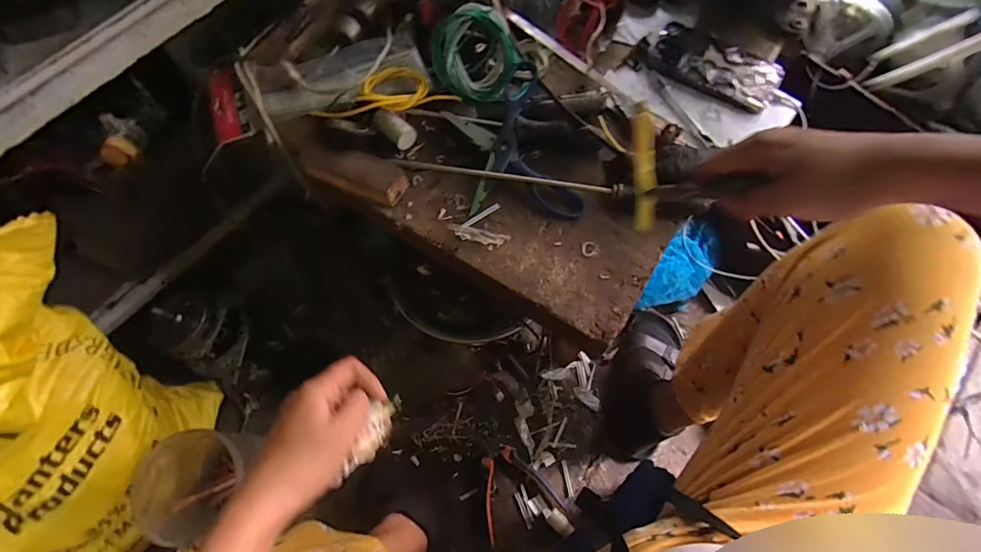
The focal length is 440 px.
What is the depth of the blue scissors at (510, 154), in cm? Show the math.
Opposite edges: (523, 62), (576, 219)
Physical size across the view ≈ 20.2 cm
Size in the image = √((576 − 523)² + (219 − 62)²) = 166 px
Depth = focal length × physical size ÷ size in the image = 440 × 20.2 ÷ 166 = 53.5 cm
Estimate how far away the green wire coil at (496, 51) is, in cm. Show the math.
Opposite edges: (476, 3), (476, 102)
Physical size across the view ≈ 12.5 cm
Size in the image = 102 − 3 = 99 px
Depth = focal length × physical size ÷ size in the image = 440 × 12.5 ÷ 99 = 55.6 cm
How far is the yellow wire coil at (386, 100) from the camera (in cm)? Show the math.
Opposite edges: (311, 113), (461, 99)
Physical size across the view ≈ 18.7 cm
Size in the image = √((461 − 311)² + (113 − 99)²) = 151 px
Depth = focal length × physical size ÷ size in the image = 440 × 18.7 ÷ 151 = 54.5 cm
